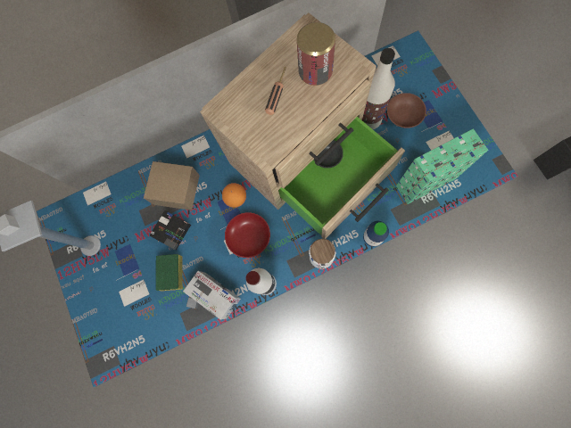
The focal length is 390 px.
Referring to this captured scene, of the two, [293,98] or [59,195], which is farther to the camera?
[59,195]

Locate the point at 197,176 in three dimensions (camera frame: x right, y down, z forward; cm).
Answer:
(-25.5, -11.0, 112.1)

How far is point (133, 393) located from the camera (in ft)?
6.212

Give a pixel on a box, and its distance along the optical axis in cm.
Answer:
(211, 295), 97.7 cm

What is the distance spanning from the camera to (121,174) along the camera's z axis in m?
1.156

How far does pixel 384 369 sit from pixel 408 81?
4.371 ft

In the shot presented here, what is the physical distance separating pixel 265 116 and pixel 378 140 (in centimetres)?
34.0

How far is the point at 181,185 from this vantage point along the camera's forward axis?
3.466ft

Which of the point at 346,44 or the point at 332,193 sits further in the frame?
the point at 332,193

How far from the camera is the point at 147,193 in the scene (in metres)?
1.058

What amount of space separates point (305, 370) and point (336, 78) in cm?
147.1

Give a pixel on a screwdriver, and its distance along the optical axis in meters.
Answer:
(275,95), 0.810 meters

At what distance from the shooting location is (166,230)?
1077 millimetres

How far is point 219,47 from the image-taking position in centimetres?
116.0

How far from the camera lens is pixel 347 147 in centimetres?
110.5

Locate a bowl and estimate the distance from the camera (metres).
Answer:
(406, 110), 1.137 metres

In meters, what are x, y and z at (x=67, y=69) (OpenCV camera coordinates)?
(-1.333, -0.886, 2.358)

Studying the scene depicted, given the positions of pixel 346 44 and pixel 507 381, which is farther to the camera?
pixel 507 381

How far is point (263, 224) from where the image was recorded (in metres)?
1.073

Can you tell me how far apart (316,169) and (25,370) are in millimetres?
1886
